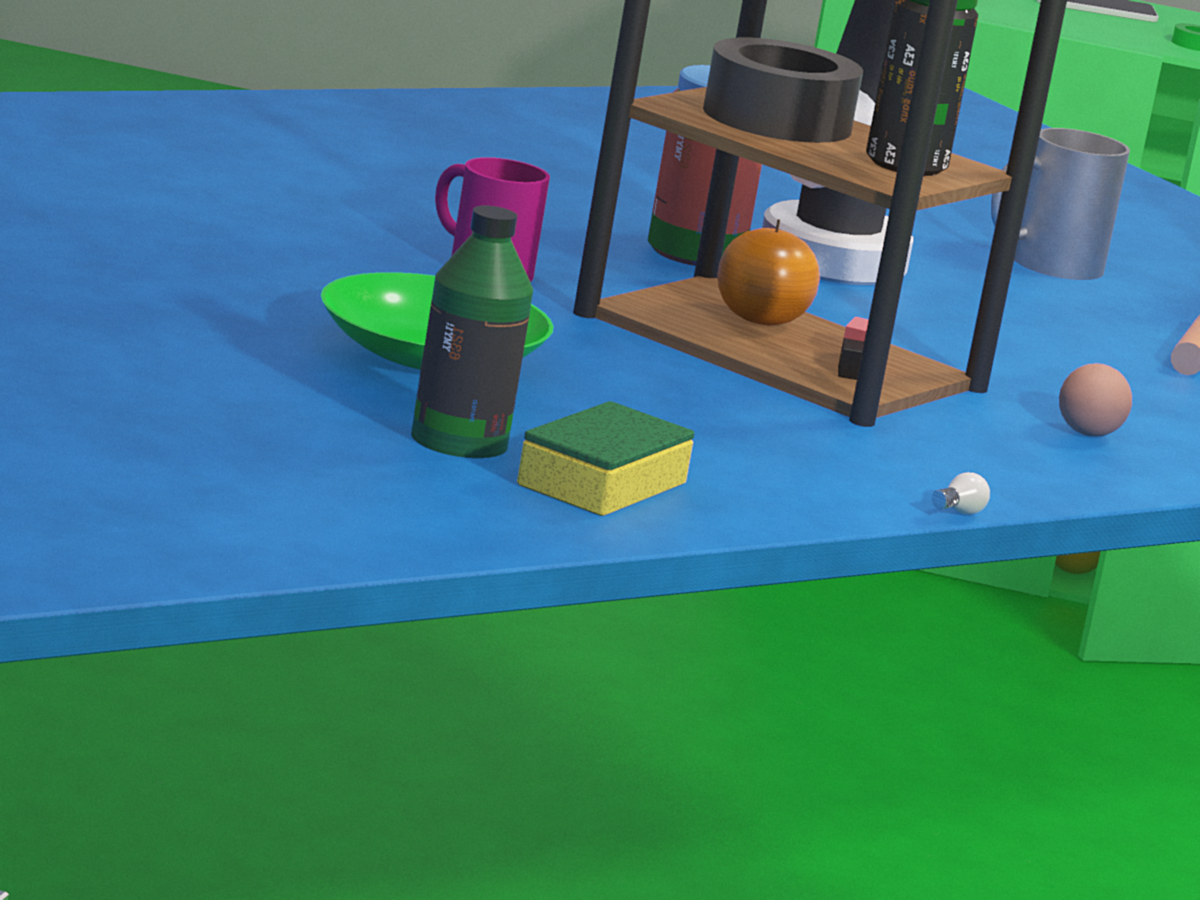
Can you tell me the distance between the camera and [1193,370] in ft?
10.03

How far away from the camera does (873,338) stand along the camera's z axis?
109.70 inches

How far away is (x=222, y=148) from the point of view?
3.23 m

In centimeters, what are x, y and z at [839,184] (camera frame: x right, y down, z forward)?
(17.2, -19.1, 279.3)

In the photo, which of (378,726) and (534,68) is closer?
(378,726)

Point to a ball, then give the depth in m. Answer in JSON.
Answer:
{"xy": [1095, 400], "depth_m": 2.840}

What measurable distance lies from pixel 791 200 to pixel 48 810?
0.99 meters

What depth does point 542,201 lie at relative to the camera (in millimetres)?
2988

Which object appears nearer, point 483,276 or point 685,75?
point 483,276

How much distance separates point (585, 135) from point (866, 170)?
67.1 cm

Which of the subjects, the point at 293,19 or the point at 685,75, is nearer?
the point at 685,75

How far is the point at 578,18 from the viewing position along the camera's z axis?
20.223ft

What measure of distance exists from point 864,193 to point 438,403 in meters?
0.38

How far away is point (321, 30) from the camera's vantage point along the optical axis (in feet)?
20.49

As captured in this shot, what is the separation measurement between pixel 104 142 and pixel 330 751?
36.36 inches

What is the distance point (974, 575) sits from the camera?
466.5 cm

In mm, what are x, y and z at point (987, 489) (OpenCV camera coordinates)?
(265, 27, 2654)

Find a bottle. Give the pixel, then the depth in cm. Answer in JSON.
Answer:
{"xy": [474, 343], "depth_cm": 258.1}

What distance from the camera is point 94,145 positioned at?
10.417 feet
